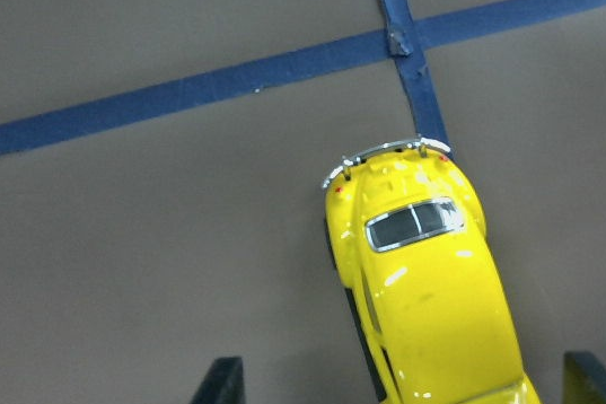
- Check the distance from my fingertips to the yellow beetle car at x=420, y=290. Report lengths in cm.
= 3.7
